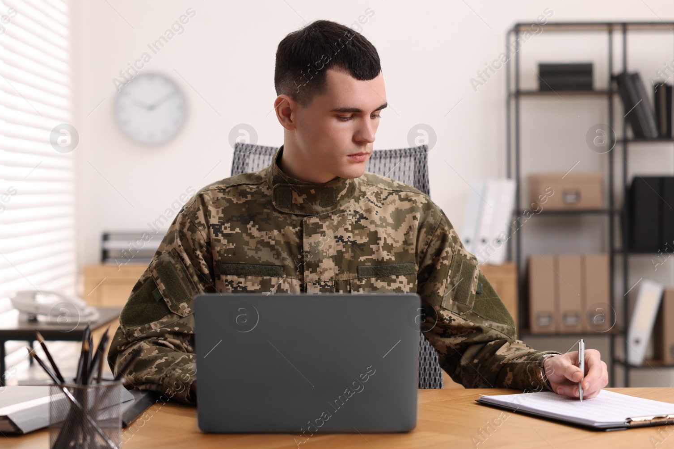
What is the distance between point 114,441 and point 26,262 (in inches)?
79.6

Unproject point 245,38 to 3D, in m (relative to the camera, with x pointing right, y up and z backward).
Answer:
(-0.45, 0.92, -3.09)

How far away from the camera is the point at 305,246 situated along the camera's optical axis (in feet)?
4.30

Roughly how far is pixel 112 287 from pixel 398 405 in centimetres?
229

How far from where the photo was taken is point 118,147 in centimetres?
310

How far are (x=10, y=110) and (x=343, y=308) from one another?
6.98 ft

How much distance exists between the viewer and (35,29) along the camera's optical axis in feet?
8.54

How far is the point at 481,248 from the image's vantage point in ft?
9.48

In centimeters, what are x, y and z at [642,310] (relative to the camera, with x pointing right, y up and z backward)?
(145, -41, -297)

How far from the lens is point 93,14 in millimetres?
3088

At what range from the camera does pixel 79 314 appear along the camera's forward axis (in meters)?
2.13

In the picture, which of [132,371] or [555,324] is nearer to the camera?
[132,371]

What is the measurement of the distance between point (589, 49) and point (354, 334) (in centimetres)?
292

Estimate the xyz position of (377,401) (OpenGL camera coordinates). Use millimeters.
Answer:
(50, -220, -778)

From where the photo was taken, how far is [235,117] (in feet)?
10.1

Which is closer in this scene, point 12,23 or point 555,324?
point 12,23

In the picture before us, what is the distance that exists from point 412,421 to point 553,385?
1.09 ft

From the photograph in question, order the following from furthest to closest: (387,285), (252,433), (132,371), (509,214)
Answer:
(509,214) → (387,285) → (132,371) → (252,433)

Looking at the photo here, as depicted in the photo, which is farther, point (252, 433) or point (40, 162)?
point (40, 162)

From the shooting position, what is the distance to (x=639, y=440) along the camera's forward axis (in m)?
0.81

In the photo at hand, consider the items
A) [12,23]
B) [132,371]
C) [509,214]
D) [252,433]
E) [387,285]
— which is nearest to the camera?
[252,433]

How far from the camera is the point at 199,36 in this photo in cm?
308

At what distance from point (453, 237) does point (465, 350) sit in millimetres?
261
